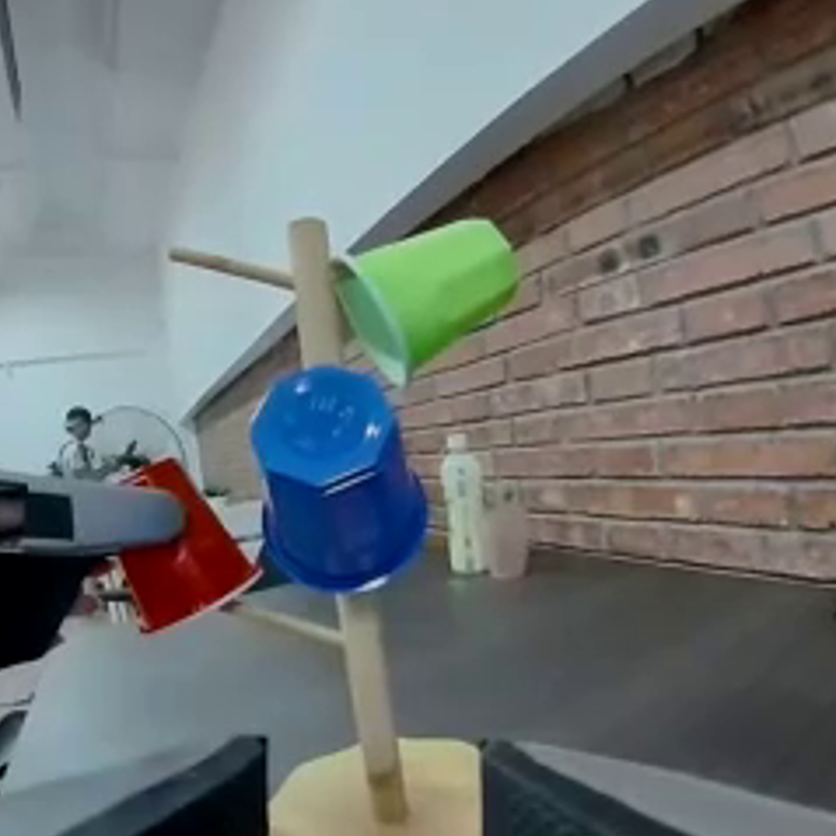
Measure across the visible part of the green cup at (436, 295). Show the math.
Real size ≈ 5.4 cm
Endpoints: (399, 242), (464, 334)
Apparent size = sqrt((464 - 399)^2 + (334 - 242)^2) = 113 px
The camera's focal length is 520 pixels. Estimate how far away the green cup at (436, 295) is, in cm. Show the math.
Distance from the camera = focal length * real size / apparent size = 520 * 5.4 / 113 = 24.8 cm
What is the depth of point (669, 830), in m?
0.064
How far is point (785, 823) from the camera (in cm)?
5.8
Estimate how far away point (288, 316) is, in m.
1.699
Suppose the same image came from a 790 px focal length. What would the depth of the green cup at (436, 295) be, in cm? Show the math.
Distance from the camera = focal length * real size / apparent size = 790 * 5.4 / 113 = 37.8 cm
